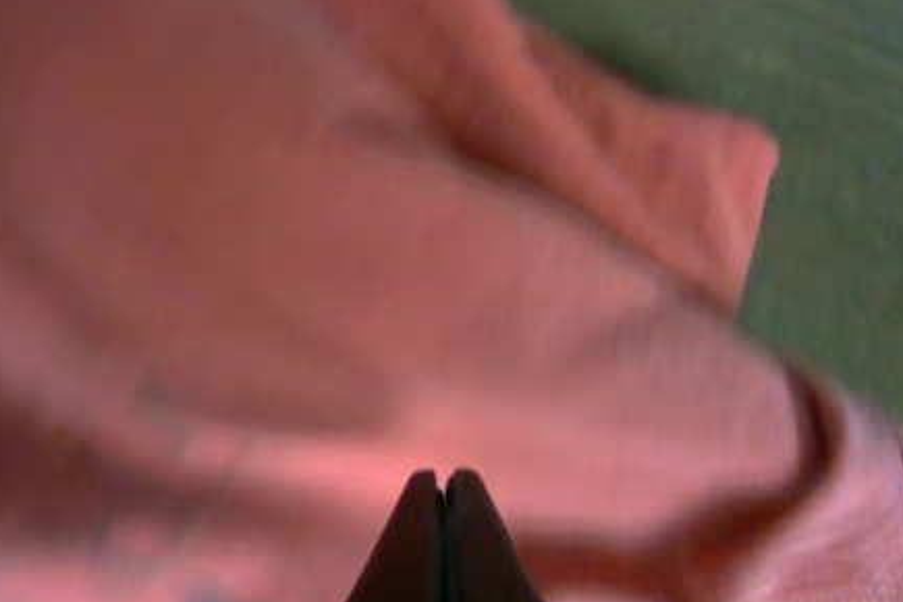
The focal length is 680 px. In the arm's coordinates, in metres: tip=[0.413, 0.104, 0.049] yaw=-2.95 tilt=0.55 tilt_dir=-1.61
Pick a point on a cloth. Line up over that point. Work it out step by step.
Cloth: at (254, 241)
Spot straight below the gripper: (410, 433)
Error right in the image ≈ -0.036 m
Error up in the image ≈ 0.044 m
Image right, in the arm's axes = (cos(yaw), sin(yaw)) = (cos(-2.95), sin(-2.95)) = (-0.982, -0.190)
Image up, in the arm's axes = (-sin(yaw), cos(yaw)) = (0.190, -0.982)
Move = error right × image right + error up × image up = -0.036 × (-0.982, -0.190) + 0.044 × (0.190, -0.982) = (0.044, -0.036) m
Target = tip + move = (0.413, 0.104) + (0.044, -0.036) = (0.457, 0.068) m
Length of the move = √(0.044² + (-0.036)²) = 0.057 m
Lined up already (within 0.02 m)? 0.057 ≥ 0.02, so no
